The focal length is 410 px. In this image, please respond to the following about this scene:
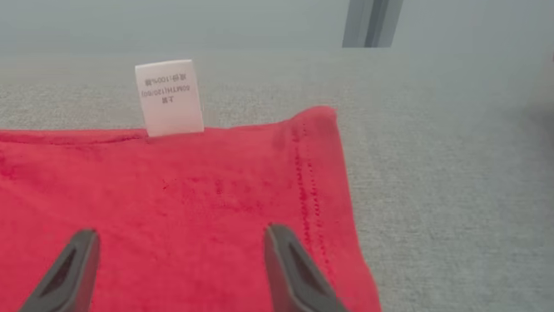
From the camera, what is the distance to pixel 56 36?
0.57m

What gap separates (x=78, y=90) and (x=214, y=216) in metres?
0.15

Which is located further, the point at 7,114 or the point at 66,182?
the point at 7,114

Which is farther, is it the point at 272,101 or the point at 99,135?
the point at 272,101

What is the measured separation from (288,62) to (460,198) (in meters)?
0.15

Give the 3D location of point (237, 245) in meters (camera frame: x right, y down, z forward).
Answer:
(-0.014, 0.031, 0.142)

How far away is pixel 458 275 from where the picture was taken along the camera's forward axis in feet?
0.49

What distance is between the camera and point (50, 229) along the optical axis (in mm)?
140

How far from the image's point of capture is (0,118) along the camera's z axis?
8.31 inches

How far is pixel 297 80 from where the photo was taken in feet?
0.88

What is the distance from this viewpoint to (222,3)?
571 mm

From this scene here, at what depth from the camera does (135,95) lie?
24.1cm

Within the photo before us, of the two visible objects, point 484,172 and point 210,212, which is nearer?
point 210,212

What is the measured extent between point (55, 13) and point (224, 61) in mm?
401

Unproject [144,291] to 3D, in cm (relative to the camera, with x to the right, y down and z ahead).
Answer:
(-4.2, 4.4, 12.3)

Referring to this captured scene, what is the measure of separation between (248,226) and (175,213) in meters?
0.03

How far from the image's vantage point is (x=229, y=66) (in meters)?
0.29
